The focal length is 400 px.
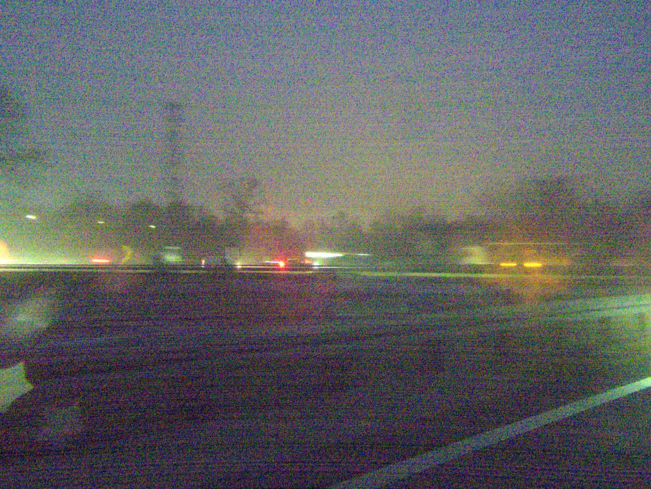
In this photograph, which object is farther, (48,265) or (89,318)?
(48,265)

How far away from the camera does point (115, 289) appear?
13.7 meters

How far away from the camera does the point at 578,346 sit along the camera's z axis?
20.2 feet

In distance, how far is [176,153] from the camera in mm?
28554

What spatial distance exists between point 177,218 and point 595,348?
27.0m

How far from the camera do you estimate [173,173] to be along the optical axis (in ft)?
93.2

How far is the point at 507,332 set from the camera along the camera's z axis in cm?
682

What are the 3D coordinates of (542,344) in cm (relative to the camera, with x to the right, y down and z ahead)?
(319, 142, 608)

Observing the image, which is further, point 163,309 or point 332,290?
point 332,290

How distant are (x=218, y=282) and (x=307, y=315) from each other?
1023 centimetres

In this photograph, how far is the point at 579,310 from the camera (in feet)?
20.3

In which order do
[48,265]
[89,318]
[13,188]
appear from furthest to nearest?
[48,265] → [13,188] → [89,318]

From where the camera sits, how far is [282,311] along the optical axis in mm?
9236

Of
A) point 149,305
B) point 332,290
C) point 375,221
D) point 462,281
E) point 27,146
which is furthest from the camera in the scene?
point 27,146

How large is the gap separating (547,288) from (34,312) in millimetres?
17913

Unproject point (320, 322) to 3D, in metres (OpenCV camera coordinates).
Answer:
(-0.11, 1.45, 7.80)

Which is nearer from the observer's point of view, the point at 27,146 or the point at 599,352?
the point at 599,352

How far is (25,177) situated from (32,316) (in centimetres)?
2435

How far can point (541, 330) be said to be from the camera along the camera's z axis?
23.2 feet

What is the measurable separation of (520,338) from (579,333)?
2.73 feet

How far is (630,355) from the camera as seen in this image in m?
5.88

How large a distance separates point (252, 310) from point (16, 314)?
191 inches

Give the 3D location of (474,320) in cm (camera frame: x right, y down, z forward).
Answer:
(176, 86, 486)
